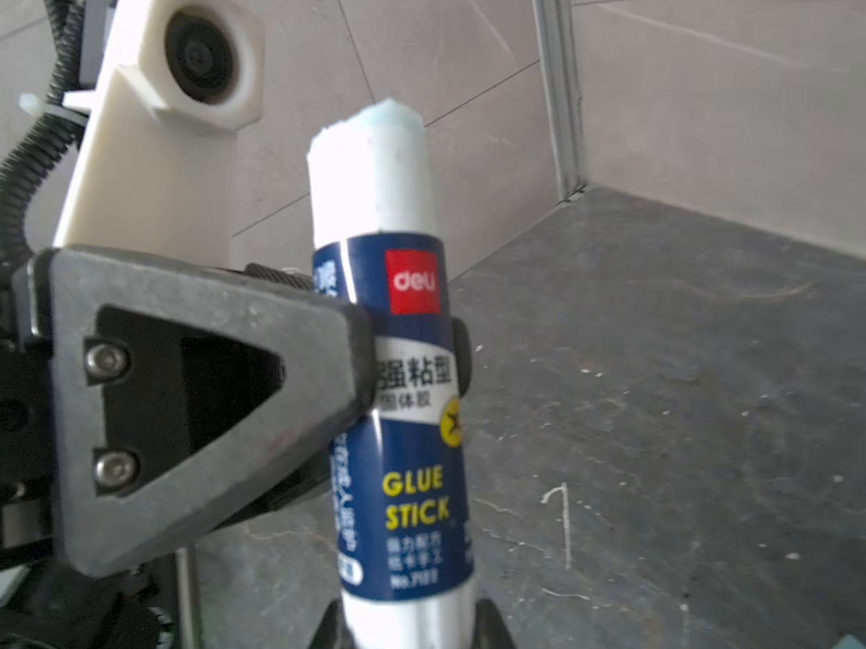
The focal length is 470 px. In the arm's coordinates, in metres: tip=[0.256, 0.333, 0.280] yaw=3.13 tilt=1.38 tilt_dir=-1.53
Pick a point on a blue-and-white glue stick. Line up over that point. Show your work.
Blue-and-white glue stick: pixel (401, 507)
Spot straight below the gripper: (411, 620)
Gap right in the picture ≈ 0.007 m, after correcting for the viewing angle (in raw pixels, the point is left of the landing spot)
Gap up in the picture ≈ 0.003 m
Picture right, in the arm's axes = (cos(yaw), sin(yaw)) = (cos(3.13), sin(3.13)) = (-1.000, 0.012)
Picture up, in the arm's axes = (-sin(yaw), cos(yaw)) = (-0.012, -1.000)
Move = gap right × picture right + gap up × picture up = 0.007 × (-1.000, 0.012) + 0.003 × (-0.012, -1.000) = (-0.007, -0.003) m
Target = tip + move = (0.256, 0.333) + (-0.007, -0.003) = (0.249, 0.330) m
Length of the move = √((-0.007)² + (-0.003)²) = 0.008 m
Already lined up (within 0.02 m)? 0.008 < 0.02, so yes
